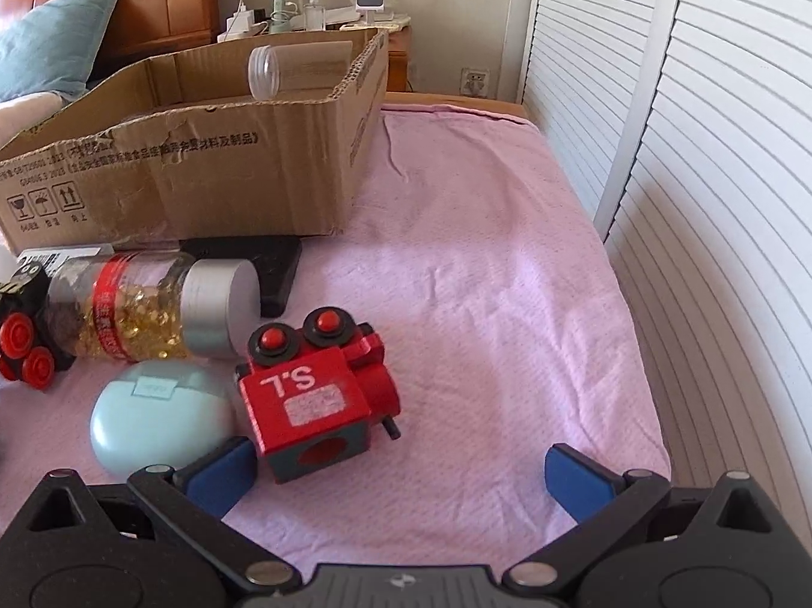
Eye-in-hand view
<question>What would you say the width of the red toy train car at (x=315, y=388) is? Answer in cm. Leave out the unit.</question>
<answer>4.7</answer>
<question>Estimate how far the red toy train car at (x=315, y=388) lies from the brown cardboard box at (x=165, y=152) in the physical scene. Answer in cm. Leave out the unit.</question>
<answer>14.4</answer>
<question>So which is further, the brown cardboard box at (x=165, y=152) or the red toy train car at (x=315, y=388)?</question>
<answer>brown cardboard box</answer>
